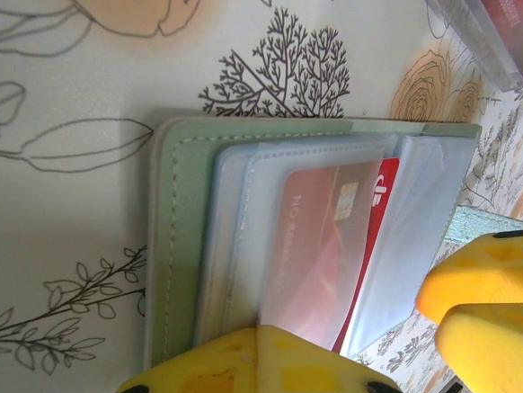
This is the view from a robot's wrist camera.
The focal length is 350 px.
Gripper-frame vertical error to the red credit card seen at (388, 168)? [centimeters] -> Go 3.7 cm up.
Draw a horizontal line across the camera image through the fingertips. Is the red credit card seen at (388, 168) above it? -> Yes.
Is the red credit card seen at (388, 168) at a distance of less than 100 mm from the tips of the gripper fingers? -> yes
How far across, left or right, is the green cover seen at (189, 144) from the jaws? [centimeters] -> Close to 1.3 cm to the left.
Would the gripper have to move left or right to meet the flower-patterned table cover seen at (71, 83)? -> The answer is left.
